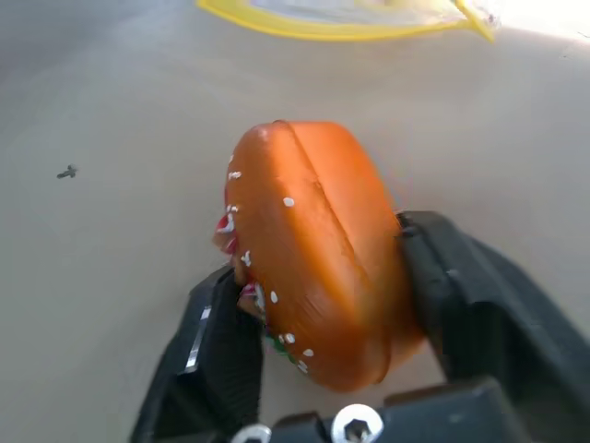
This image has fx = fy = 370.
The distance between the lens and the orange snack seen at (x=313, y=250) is 74 millimetres.
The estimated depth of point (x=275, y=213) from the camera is 78 millimetres.
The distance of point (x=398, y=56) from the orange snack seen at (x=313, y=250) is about 155 millimetres.
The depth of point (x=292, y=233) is 75 millimetres.
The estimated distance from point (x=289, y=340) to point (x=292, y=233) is 23 millimetres.
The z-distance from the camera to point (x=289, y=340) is 77 millimetres.
